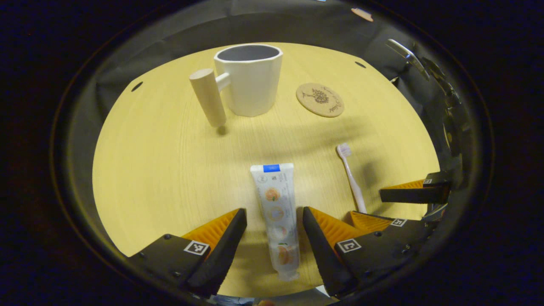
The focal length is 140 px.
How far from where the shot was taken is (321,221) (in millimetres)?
109

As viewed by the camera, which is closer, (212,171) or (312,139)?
(212,171)

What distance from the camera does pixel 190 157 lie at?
0.17 metres

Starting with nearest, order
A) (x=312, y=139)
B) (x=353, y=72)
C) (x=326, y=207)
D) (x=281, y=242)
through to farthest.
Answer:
(x=281, y=242)
(x=326, y=207)
(x=312, y=139)
(x=353, y=72)

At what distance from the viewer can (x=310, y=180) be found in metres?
0.17

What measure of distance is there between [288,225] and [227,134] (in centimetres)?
16.0

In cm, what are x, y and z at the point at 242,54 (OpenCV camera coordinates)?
(-4.5, -17.1, 14.5)

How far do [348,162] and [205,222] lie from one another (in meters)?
0.23

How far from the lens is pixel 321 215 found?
12.0 cm

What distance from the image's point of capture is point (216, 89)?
4.34 inches

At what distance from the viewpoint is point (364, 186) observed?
6.74 inches

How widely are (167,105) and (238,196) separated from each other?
0.858 feet

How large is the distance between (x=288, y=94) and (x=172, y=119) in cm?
22.7

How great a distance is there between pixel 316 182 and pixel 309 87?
21.6 cm

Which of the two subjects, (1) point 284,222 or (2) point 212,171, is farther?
(2) point 212,171

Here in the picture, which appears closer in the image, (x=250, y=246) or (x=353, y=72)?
(x=250, y=246)

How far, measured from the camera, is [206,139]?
182mm

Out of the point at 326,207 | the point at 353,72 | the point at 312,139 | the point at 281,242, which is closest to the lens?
the point at 281,242

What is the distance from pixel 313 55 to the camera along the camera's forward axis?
13.06 inches

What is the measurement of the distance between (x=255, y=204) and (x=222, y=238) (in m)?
0.07

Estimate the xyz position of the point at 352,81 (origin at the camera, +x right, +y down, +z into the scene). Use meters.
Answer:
(0.234, -0.240, 0.285)

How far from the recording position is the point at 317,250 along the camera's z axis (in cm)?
8.0

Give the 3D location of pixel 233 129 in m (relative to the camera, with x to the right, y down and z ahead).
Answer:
(-0.057, -0.042, 0.192)
